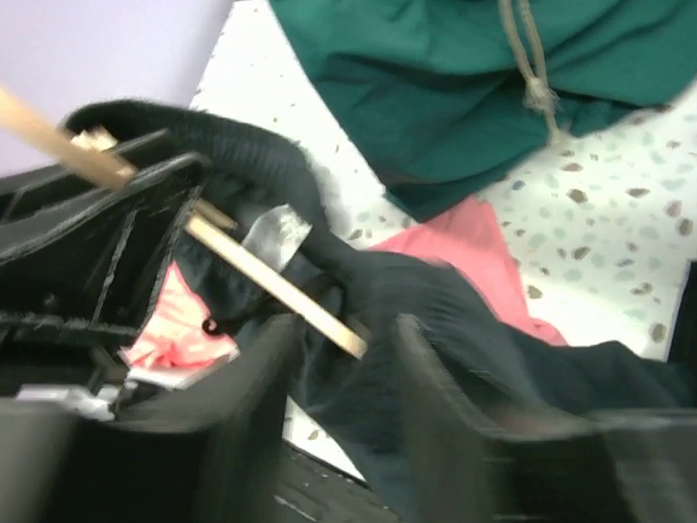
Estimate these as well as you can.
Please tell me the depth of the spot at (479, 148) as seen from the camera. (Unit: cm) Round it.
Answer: 53 cm.
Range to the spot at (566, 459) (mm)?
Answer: 39 mm.
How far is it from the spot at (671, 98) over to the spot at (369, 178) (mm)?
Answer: 376 mm.
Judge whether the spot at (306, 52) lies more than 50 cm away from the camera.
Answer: No.
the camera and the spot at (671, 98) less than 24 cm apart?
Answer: No.
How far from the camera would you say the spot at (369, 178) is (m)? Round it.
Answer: 0.69 m.
